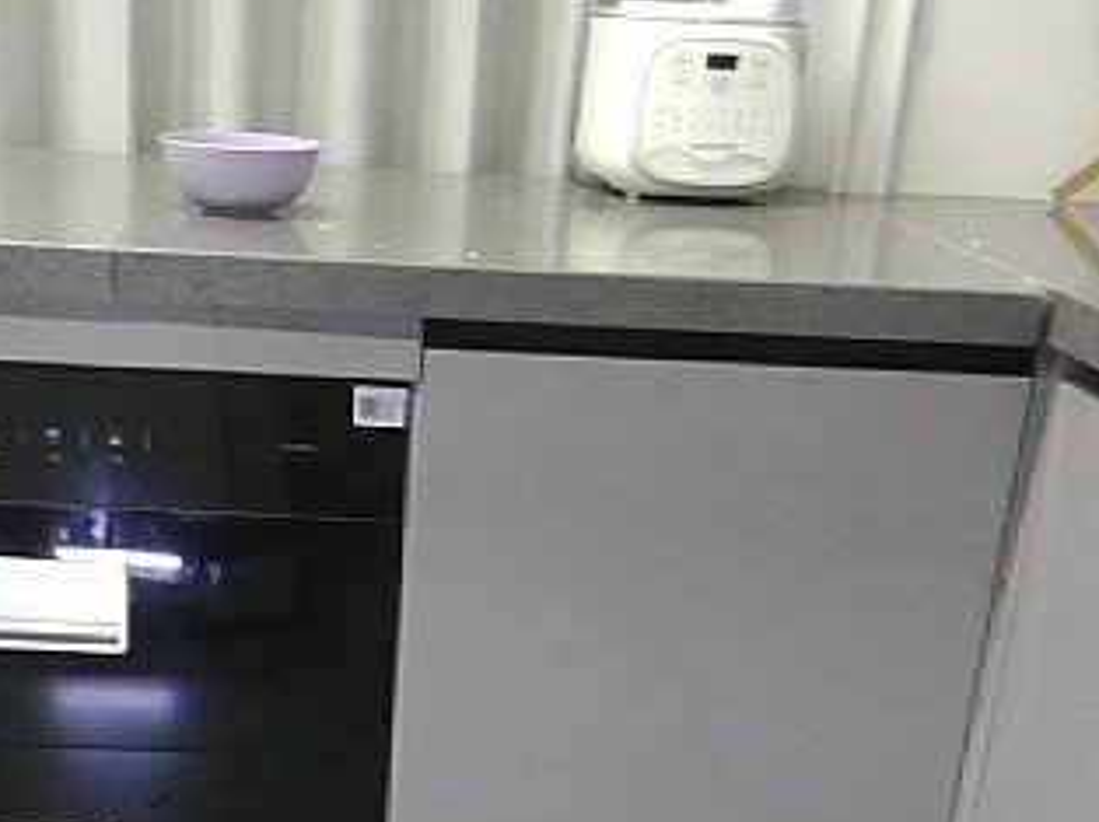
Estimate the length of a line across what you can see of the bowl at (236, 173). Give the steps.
True size ≈ 11.4 cm
Edge pixels: (169, 173), (309, 173)
Size in pixels = 309 - 169 = 140 px
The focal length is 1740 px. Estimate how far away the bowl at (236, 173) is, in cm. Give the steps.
Depth = focal length * true size / size in pixels = 1740 * 11.4 / 140 = 141.7 cm
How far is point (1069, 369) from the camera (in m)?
1.266
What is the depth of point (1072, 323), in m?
1.253
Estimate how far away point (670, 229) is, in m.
1.514
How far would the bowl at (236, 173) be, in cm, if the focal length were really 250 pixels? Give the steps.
Depth = focal length * true size / size in pixels = 250 * 11.4 / 140 = 20.4 cm
